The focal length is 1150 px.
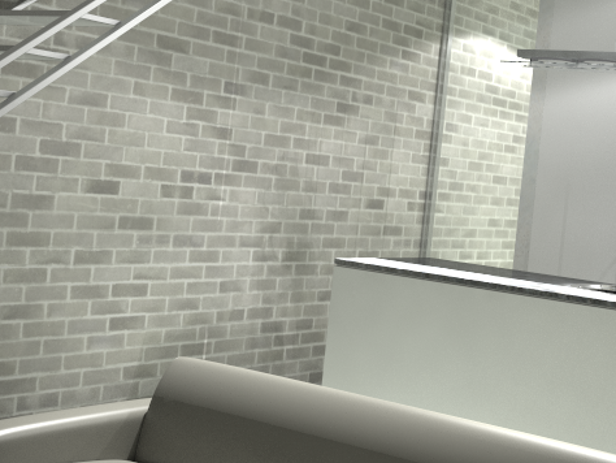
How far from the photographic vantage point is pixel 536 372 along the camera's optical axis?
4.99m

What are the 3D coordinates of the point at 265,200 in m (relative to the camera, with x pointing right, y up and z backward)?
(-0.25, 0.18, -6.93)

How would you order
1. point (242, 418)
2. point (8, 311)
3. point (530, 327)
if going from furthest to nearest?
point (8, 311) > point (530, 327) > point (242, 418)

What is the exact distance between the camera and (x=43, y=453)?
12.1 feet

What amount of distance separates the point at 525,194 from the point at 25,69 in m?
3.19

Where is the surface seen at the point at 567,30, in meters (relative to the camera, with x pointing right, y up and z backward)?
(1.60, 1.24, -6.97)

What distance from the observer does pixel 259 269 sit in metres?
6.96

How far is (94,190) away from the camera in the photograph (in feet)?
19.3

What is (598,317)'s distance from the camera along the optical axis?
482 cm

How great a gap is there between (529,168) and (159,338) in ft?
8.21

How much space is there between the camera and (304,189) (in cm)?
721

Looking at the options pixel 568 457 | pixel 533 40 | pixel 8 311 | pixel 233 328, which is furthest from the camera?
pixel 533 40

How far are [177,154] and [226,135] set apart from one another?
1.31 feet

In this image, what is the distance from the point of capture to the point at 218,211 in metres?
6.62

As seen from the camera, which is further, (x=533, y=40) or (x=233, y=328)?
(x=533, y=40)

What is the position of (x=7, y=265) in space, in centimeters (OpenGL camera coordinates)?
(-139, -16, -552)

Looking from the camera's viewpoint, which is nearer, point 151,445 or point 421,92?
point 151,445

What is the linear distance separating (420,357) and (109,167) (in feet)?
6.11

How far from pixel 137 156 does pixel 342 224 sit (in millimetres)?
1896

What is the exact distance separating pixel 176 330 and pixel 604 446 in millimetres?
2600

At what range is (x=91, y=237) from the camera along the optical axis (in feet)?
19.4

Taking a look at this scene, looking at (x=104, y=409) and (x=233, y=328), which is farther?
(x=233, y=328)

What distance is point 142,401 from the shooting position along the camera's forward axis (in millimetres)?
4095
